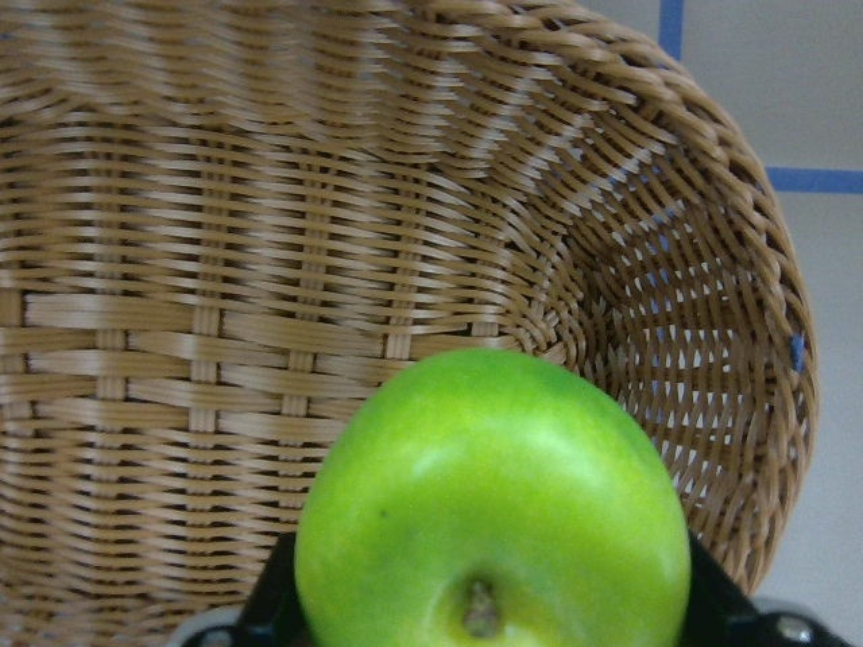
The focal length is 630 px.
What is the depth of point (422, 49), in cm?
18.2
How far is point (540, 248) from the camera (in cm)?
23.7
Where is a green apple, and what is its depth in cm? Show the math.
Position in the image: (492, 506)
Edge pixels: (308, 498), (677, 498)
Apparent size = 677 - 308 = 369 px
Real size ≈ 7.8 cm
Depth = focal length · real size / apparent size = 630 · 7.8 / 369 = 13.3 cm
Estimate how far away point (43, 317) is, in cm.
20.5
